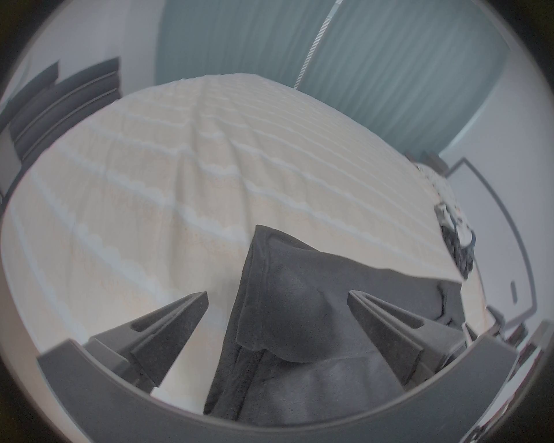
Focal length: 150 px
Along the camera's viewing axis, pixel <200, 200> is 15cm out.
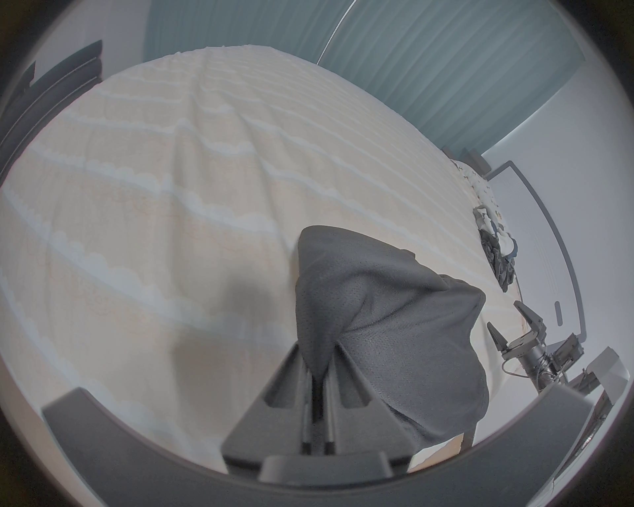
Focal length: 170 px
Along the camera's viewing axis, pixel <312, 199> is 17cm out.
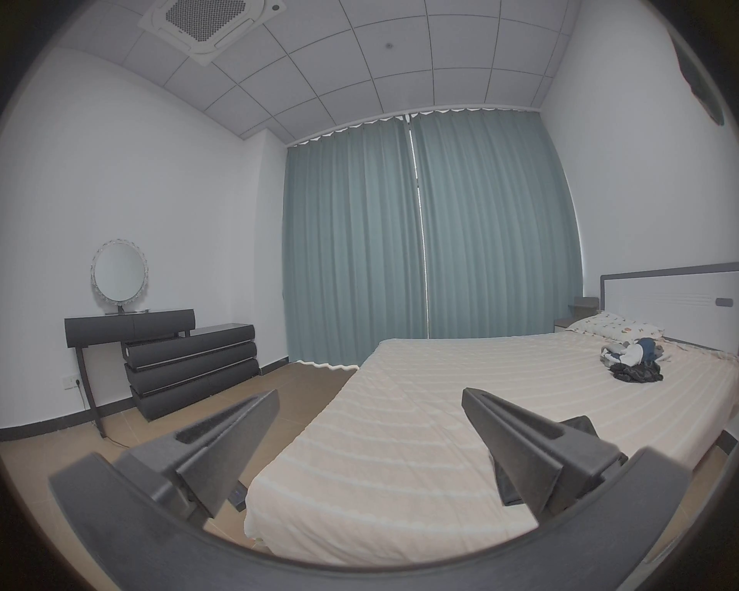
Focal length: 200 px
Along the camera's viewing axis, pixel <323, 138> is 214cm out.
